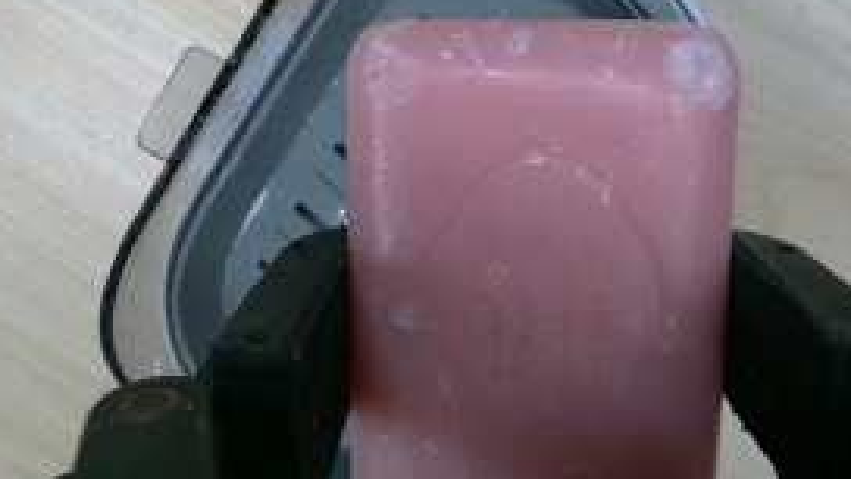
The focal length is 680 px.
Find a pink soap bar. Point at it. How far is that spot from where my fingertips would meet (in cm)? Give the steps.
Where the fingertips would meet: at (528, 274), depth ≈ 11.2 cm
Pink soap bar: at (542, 133), depth ≈ 8.5 cm
Ahead = object depth − fingertip depth = 8.5 − 11.2 = -2.7 cm
Right of the fingertips ≈ 0.0 cm
Down from the fingertips ≈ -1.9 cm
Distance = √(ahead² + right² + down²) = √((-2.7)² + 0.0² + (-1.9)²) = 3.3 cm
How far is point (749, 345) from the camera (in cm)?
8.8
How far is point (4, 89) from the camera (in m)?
0.178
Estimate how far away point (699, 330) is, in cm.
8.8
